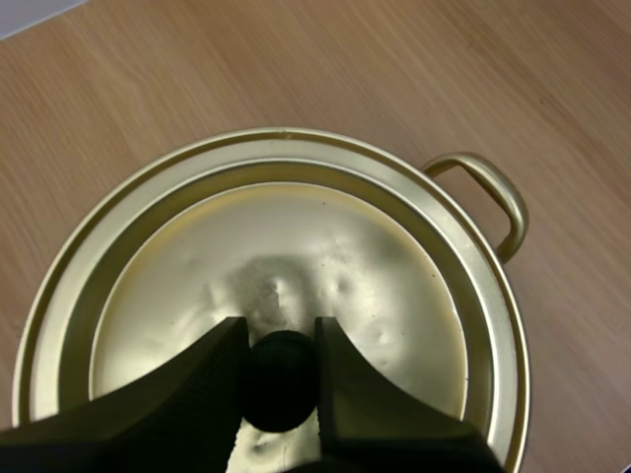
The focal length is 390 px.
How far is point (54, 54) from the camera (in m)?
0.270
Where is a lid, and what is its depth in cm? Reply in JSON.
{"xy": [279, 227], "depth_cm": 15.7}
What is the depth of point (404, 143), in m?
0.259
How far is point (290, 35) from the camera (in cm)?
28.0
